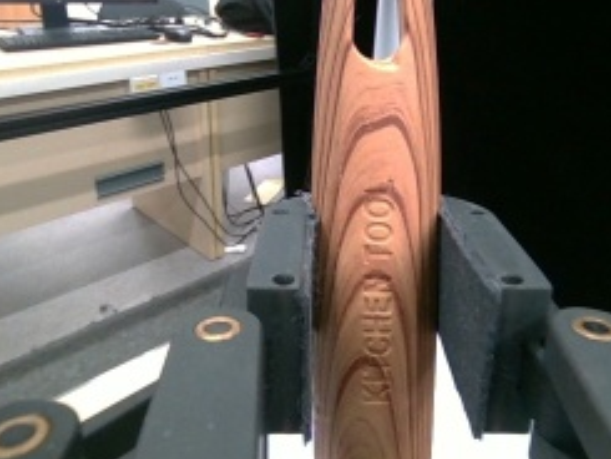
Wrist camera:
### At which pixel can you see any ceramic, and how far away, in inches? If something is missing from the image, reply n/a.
n/a

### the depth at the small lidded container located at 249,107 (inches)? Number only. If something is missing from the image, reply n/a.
n/a

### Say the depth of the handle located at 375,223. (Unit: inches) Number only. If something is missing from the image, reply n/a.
4

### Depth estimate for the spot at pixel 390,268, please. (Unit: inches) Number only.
4

